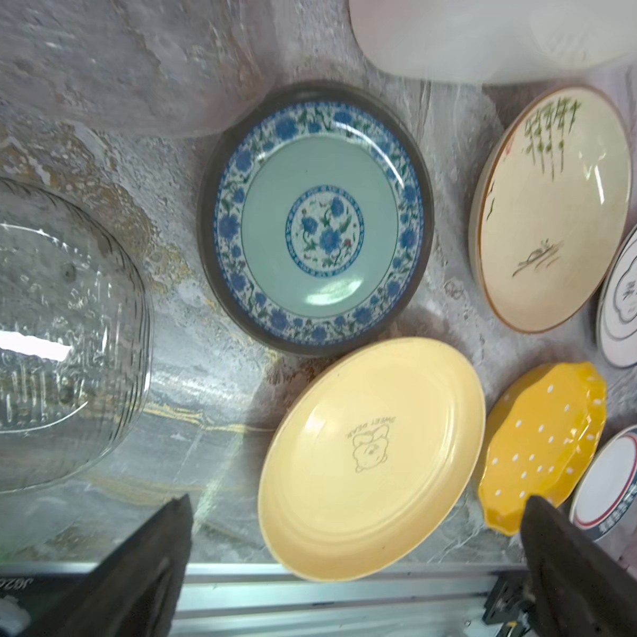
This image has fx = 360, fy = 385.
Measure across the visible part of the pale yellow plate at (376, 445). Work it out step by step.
Physical size: about 19.9 cm
Edge pixels: (280, 562), (461, 354)
Size in the image = sqrt((461 - 280)^2 + (562 - 354)^2) = 276 px
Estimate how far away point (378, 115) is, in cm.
21.8
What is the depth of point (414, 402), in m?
0.310
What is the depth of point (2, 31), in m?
0.148
